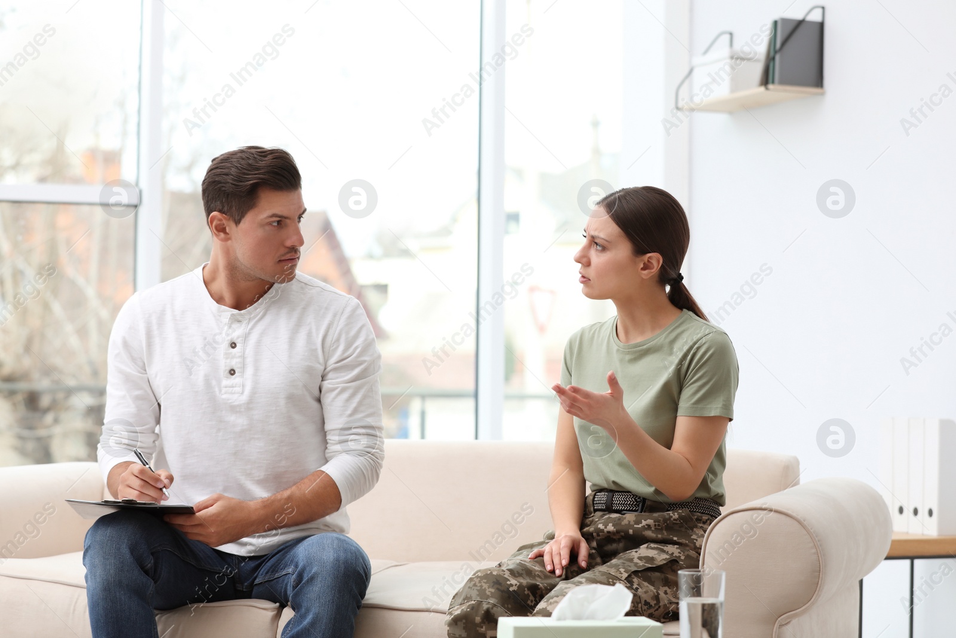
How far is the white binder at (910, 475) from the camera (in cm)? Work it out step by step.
Endpoints: (909, 418), (907, 532)
Physical size ≈ 26.5 cm
Size in the image = √((909 − 907)² + (532 − 418)²) = 114 px
Focal length ≈ 2740 px
Depth = focal length × physical size / size in the image = 2740 × 26.5 / 114 = 636.9 cm
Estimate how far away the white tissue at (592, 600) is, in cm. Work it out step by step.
Endpoints: (558, 603), (631, 603)
Physical size ≈ 13.5 cm
Size in the image = 631 − 558 = 73 px
Depth = focal length × physical size / size in the image = 2740 × 13.5 / 73 = 506.7 cm
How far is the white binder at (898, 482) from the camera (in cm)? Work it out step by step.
Endpoints: (899, 417), (899, 532)
Physical size ≈ 26.8 cm
Size in the image = 532 − 417 = 115 px
Depth = focal length × physical size / size in the image = 2740 × 26.8 / 115 = 638.5 cm
